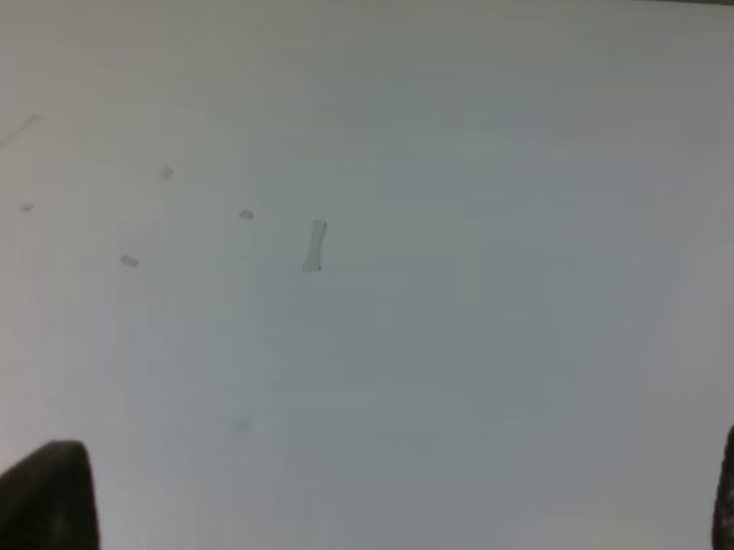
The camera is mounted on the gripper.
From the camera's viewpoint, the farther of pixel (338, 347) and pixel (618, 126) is pixel (618, 126).
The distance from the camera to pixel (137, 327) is 45.0 cm.
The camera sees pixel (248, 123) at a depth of 55.1 cm.
